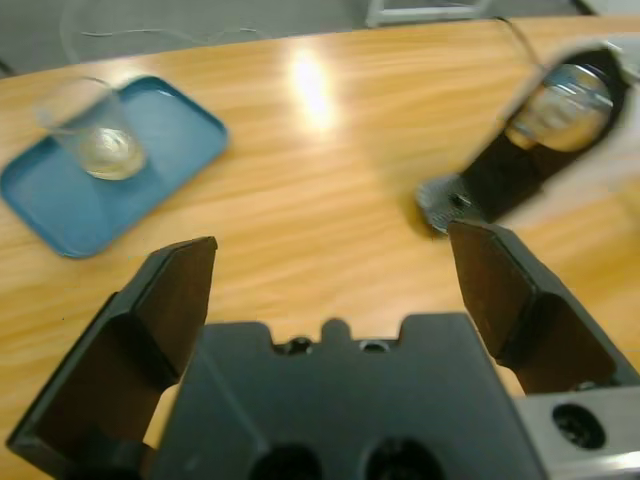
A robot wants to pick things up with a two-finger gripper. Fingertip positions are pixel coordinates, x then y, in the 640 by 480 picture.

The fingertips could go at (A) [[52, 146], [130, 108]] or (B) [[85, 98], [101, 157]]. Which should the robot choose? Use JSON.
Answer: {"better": "A", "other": "slips"}

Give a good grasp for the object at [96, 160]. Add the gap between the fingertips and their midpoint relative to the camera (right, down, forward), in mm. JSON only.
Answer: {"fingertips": [[48, 140], [126, 104]], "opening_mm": 90, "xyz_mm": [-268, -155, 330]}

